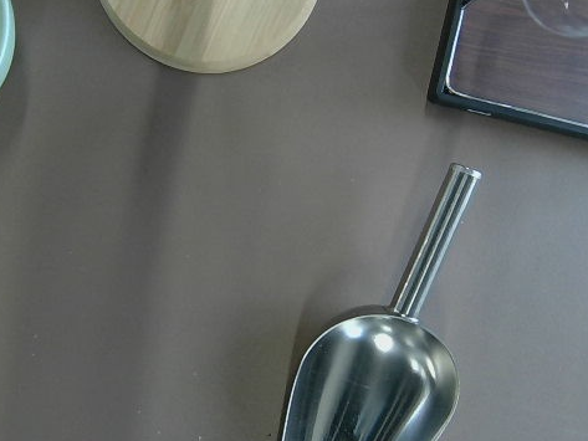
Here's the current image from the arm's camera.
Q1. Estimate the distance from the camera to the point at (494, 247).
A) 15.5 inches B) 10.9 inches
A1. A

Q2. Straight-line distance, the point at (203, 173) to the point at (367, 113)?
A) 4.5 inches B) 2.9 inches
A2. A

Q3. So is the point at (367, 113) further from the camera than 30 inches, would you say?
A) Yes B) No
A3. B

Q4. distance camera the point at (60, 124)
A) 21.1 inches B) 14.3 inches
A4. B

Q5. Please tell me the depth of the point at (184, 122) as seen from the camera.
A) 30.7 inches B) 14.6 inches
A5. B

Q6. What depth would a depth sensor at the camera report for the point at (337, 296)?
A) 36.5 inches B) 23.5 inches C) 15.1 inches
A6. C

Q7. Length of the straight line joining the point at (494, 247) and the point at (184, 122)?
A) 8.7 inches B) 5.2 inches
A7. A

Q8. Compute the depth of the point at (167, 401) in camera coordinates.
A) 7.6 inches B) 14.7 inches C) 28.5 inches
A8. B

